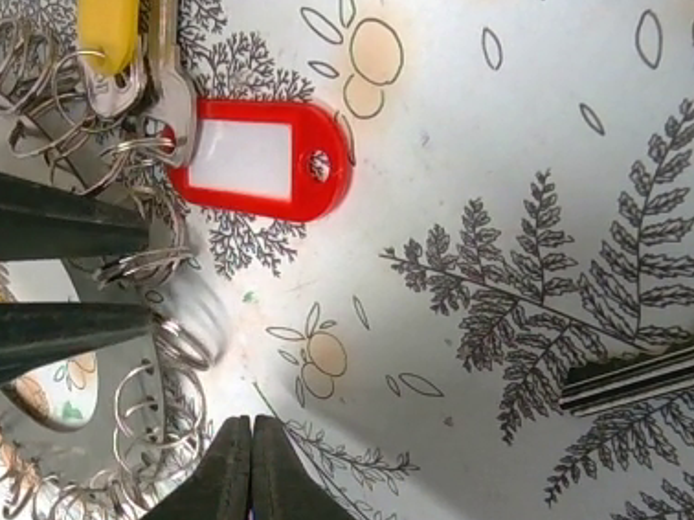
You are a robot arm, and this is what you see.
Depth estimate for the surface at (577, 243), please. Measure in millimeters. roughly 115 millimeters
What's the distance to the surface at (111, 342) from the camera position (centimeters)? roughly 15.3 centimeters
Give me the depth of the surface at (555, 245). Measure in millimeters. roughly 117 millimeters
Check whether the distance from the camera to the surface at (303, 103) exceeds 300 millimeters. no
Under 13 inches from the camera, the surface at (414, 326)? yes
